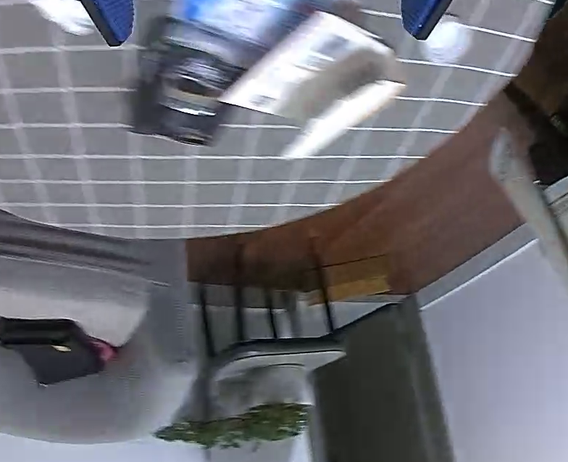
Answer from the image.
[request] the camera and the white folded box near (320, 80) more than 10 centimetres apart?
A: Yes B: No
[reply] A
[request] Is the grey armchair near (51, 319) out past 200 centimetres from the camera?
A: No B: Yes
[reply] A
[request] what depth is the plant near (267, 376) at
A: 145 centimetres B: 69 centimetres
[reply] A
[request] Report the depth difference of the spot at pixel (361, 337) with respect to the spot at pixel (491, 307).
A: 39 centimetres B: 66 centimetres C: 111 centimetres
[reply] B
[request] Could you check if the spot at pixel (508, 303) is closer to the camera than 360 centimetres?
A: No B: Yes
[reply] B
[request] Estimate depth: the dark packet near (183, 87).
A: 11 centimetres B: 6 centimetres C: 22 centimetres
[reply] C
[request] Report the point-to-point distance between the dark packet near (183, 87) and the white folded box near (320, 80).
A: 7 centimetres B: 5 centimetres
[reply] A
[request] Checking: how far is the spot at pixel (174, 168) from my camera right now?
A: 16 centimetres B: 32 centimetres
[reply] B
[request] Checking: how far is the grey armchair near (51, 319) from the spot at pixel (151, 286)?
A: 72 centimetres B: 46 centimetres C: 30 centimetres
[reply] C
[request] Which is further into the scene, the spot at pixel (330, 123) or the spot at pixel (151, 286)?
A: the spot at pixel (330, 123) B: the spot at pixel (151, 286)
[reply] B
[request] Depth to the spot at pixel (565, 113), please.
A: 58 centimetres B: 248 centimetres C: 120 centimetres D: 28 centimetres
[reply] C
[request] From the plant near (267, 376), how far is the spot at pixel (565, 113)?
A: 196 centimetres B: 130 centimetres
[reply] B
